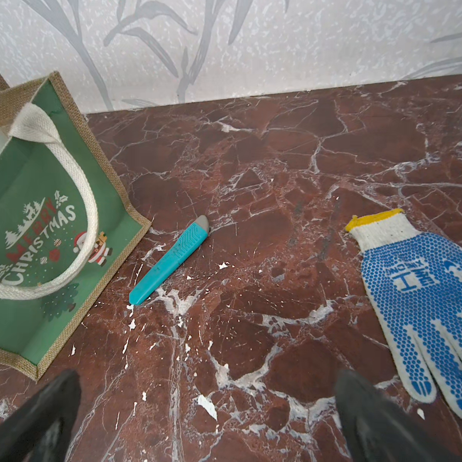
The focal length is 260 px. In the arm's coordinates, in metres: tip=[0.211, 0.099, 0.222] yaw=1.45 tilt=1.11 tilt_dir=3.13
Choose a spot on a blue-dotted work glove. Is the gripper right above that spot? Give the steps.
Blue-dotted work glove: pixel (449, 337)
Going straight down, the gripper lands at: (251, 416)
Error right in the picture ≈ 0.206 m
Error up in the picture ≈ 0.061 m
Picture right, in the arm's axes = (cos(yaw), sin(yaw)) = (cos(1.45), sin(1.45)) = (0.121, 0.993)
Picture up, in the arm's axes = (-sin(yaw), cos(yaw)) = (-0.993, 0.121)
Move = error right × picture right + error up × picture up = 0.206 × (0.121, 0.993) + 0.061 × (-0.993, 0.121) = (-0.036, 0.212) m
Target = tip + move = (0.211, 0.099) + (-0.036, 0.212) = (0.175, 0.311) m
Length of the move = √((-0.036)² + 0.212²) = 0.215 m
Lined up (within 0.02 m)? 0.215 ≥ 0.02, so no
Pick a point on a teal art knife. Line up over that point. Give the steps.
Teal art knife: pixel (195, 235)
Going straight down, the gripper lands at: (251, 416)
Error right in the picture ≈ -0.062 m
Error up in the picture ≈ 0.209 m
Picture right, in the arm's axes = (cos(yaw), sin(yaw)) = (cos(1.45), sin(1.45)) = (0.121, 0.993)
Picture up, in the arm's axes = (-sin(yaw), cos(yaw)) = (-0.993, 0.121)
Move = error right × picture right + error up × picture up = -0.062 × (0.121, 0.993) + 0.209 × (-0.993, 0.121) = (-0.215, -0.036) m
Target = tip + move = (0.211, 0.099) + (-0.215, -0.036) = (-0.004, 0.063) m
Length of the move = √((-0.215)² + (-0.036)²) = 0.218 m
Lined up before the move (within 0.02 m)? 0.218 ≥ 0.02, so no
